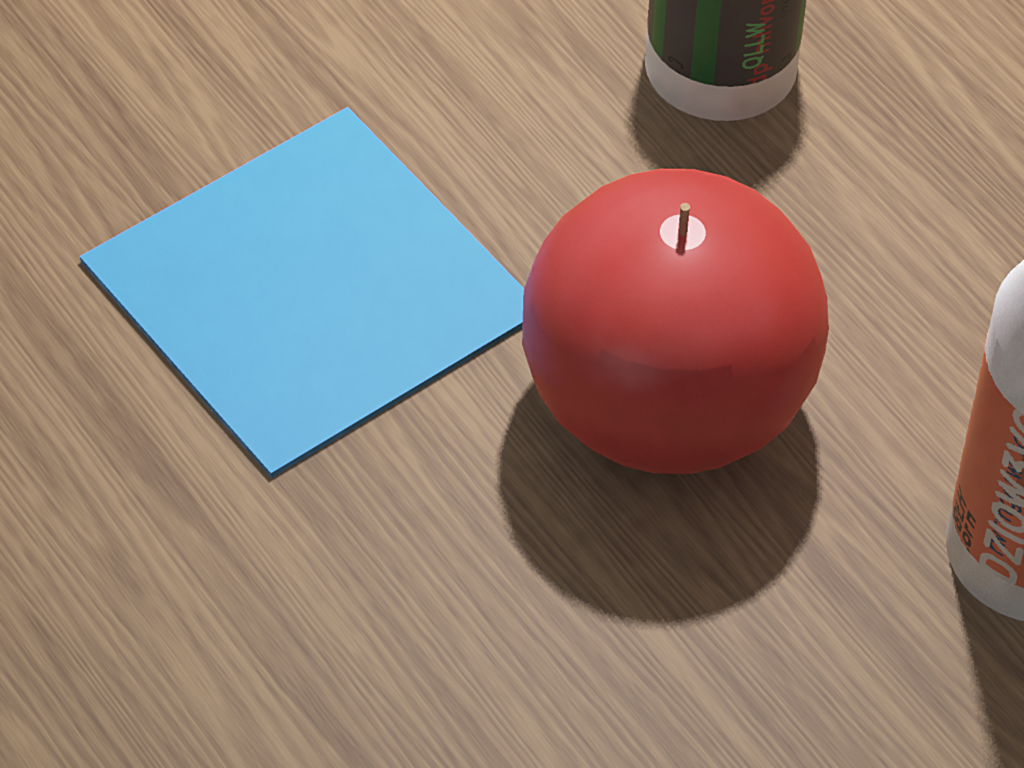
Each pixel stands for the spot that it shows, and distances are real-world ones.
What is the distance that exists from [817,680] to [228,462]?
16.9cm

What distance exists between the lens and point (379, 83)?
3.332ft

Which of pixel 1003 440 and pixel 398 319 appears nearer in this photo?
pixel 1003 440

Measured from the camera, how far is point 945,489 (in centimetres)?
93.3

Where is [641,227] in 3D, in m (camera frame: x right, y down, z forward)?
(0.033, -0.040, 0.890)

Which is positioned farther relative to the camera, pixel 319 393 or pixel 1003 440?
pixel 319 393

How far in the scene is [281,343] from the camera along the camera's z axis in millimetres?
955

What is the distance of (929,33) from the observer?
1031mm

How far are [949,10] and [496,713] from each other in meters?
0.281

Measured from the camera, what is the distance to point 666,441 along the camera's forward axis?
893 millimetres

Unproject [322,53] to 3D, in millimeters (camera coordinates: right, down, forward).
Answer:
(-56, -98, 1022)

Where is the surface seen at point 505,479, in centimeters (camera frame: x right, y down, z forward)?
(-0.2, 2.6, 93.2)

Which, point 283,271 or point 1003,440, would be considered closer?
point 1003,440

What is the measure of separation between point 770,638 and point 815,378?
0.069 m

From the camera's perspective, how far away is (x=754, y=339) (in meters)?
0.883

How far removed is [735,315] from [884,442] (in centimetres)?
8.3

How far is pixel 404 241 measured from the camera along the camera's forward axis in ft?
3.206

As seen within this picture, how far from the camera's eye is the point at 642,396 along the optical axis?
884mm

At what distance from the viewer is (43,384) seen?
94.8cm

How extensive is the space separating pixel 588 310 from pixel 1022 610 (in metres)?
0.139

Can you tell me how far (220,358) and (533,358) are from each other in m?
0.097
